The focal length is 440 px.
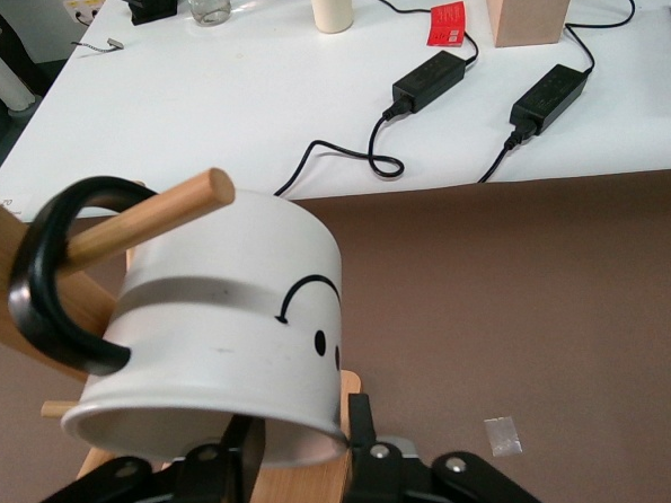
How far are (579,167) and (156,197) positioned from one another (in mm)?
537

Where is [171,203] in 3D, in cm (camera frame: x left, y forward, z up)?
(4.2, 11.1, 1.2)

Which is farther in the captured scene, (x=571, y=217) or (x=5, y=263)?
(x=571, y=217)

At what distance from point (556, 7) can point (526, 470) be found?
60.4 centimetres

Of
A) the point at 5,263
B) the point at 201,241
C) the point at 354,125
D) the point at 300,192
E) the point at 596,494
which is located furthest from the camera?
the point at 354,125

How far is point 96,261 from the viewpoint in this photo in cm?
12.6

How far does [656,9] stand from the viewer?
26.19 inches

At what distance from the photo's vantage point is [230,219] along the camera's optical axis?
15.8cm

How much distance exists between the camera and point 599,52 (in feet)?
2.067

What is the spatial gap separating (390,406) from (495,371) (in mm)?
100

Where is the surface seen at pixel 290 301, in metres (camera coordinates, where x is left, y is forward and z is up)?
(0.016, 0.150, -0.017)

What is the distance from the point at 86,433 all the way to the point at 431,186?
463 millimetres

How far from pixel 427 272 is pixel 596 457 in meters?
0.214

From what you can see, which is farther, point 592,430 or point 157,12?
point 157,12

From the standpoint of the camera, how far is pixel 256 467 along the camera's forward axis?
0.149 metres

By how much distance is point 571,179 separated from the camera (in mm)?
502

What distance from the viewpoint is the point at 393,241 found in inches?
19.19

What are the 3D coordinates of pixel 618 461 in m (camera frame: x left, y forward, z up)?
(-0.224, 0.343, -0.166)

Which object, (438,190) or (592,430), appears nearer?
(592,430)

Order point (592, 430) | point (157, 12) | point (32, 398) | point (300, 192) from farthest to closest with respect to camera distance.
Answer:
point (157, 12) → point (300, 192) → point (32, 398) → point (592, 430)

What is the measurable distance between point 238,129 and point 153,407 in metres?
0.576

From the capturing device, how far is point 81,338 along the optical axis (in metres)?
0.111

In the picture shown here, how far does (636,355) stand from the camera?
1.265 feet
